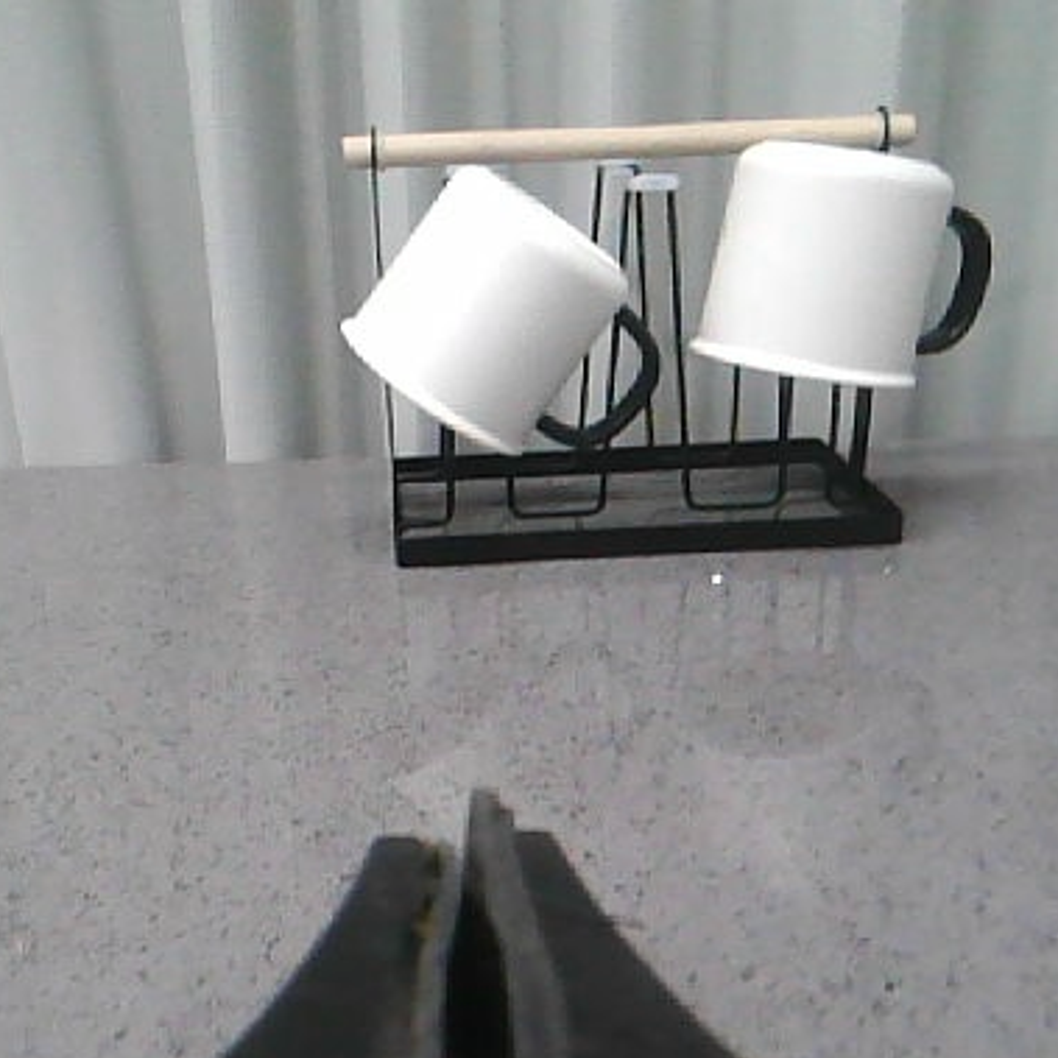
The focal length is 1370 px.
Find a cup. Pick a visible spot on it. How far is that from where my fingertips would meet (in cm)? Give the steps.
Where the fingertips would meet: pixel (452, 1004), depth: about 11.6 cm
Cup: pixel (830, 244), depth: about 53.3 cm
Forward = object depth - fingertip depth = 53.3 - 11.6 = 41.7 cm
Right of the fingertips: about 14.4 cm
Down from the fingertips: about -17.6 cm
Straight-line distance = sqrt(forward^2 + right^2 + down^2) = sqrt(41.7^2 + 14.4^2 + (-17.6)^2) = 47.5 cm
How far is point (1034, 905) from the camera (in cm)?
36.4
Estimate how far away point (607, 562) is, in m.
0.609
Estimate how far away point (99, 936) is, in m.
0.365
